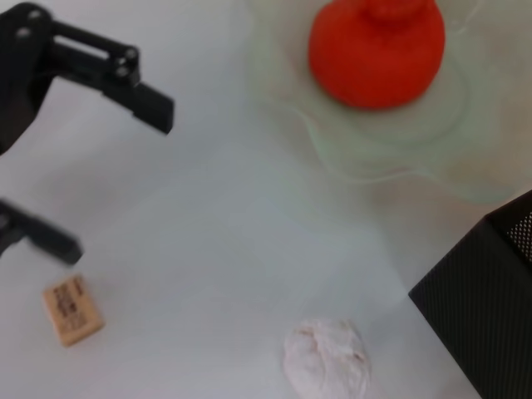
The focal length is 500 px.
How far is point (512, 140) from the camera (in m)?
0.331
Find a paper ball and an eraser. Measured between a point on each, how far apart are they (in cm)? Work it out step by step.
Paper ball: at (326, 360), depth ≈ 27.3 cm
Eraser: at (71, 310), depth ≈ 27.0 cm
Gap across the image ≈ 13.8 cm
Depth gap = 27.3 - 27.0 = 0.3 cm
Total distance = sqrt(gap across the image^2 + depth gap^2) = sqrt(13.8^2 + 0.3^2) = 13.8 cm
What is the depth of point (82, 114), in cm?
34.3
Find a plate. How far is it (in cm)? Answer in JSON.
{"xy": [432, 166], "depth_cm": 32.4}
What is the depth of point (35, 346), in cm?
27.4
